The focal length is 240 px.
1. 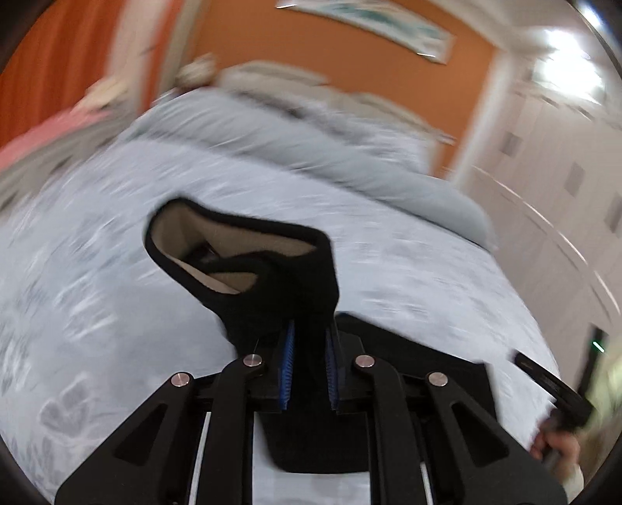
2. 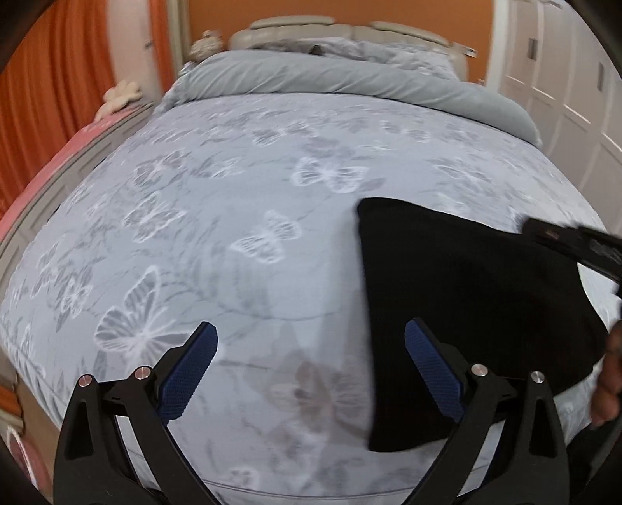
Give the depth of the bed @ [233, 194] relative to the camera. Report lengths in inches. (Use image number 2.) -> 12.3
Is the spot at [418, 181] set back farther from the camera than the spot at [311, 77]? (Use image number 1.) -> No.
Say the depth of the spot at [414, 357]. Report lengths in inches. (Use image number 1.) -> 13.3
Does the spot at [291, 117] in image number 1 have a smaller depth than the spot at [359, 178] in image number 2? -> No.
